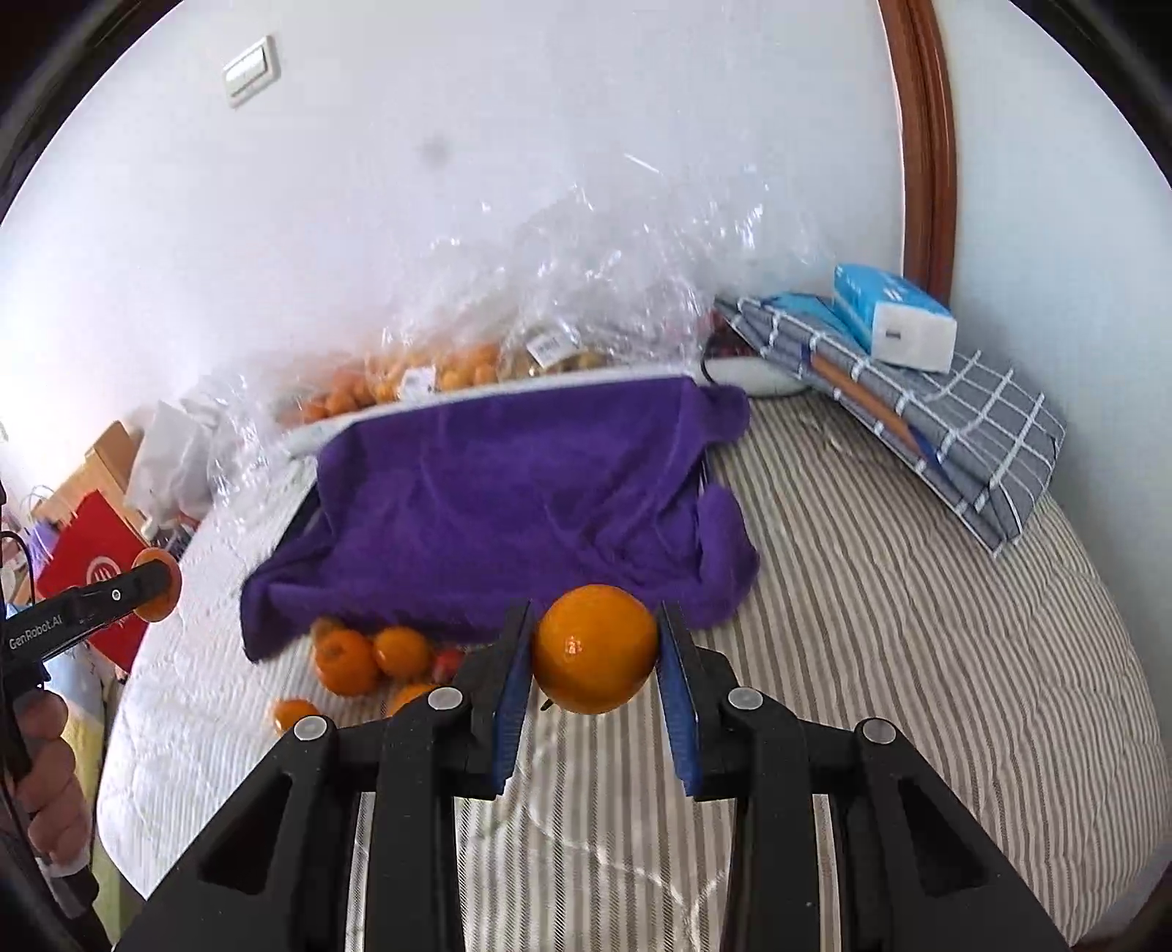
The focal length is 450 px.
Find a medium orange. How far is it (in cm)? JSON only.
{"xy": [595, 646], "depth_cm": 9.8}
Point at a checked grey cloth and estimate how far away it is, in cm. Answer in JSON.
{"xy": [970, 425], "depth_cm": 25.8}
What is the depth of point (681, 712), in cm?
7.8
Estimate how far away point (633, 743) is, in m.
0.20
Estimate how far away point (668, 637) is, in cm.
10.0
